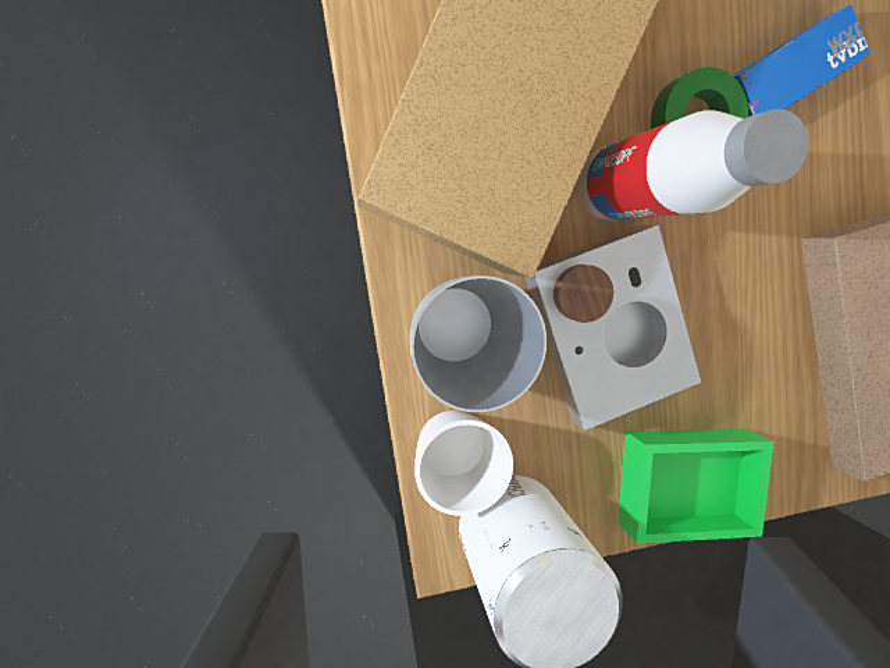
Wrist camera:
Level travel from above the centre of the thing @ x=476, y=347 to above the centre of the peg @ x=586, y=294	0.08 metres
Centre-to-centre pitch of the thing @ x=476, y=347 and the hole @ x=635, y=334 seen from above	0.12 metres
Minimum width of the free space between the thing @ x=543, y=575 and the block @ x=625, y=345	0.05 metres
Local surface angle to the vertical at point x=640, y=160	0 degrees
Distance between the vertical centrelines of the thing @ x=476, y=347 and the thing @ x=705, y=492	0.21 metres
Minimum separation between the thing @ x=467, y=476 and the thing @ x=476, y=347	0.02 metres
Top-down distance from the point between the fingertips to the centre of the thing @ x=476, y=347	0.04 metres
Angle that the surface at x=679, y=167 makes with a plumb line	21 degrees
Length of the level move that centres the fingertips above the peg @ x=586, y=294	0.13 metres
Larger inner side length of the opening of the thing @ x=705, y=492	0.09 metres
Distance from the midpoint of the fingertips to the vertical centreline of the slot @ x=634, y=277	0.16 metres
